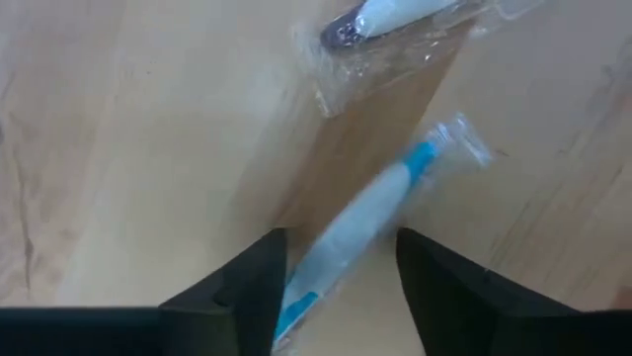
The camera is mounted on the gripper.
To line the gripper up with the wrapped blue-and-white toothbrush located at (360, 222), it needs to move 0.4 cm to the right.
